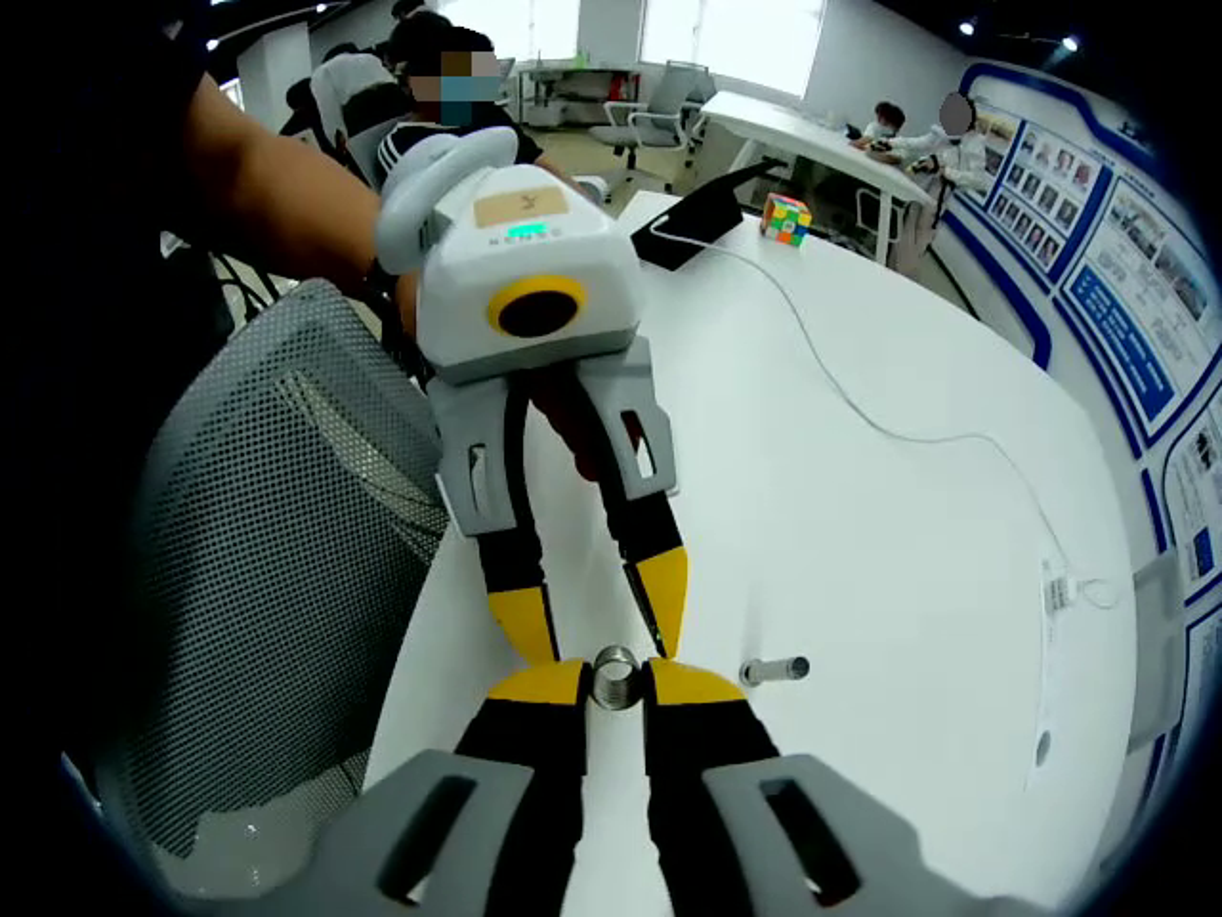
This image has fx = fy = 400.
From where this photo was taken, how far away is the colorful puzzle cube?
~437 mm
